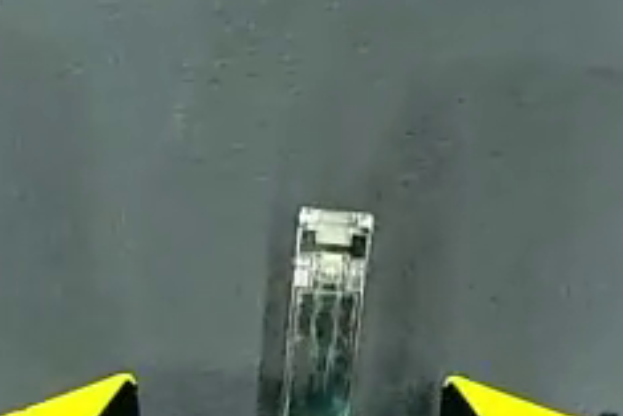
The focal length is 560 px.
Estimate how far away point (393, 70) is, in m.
0.12
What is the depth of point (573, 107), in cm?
11.6
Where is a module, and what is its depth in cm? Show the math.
Pixel: (327, 343)
Edges: (284, 336), (360, 345)
Apparent size = sqrt((360 - 284)^2 + (345 - 336)^2) = 77 px
Real size ≈ 1.6 cm
Depth = focal length * real size / apparent size = 560 * 1.6 / 77 = 11.6 cm
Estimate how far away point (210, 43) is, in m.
0.12
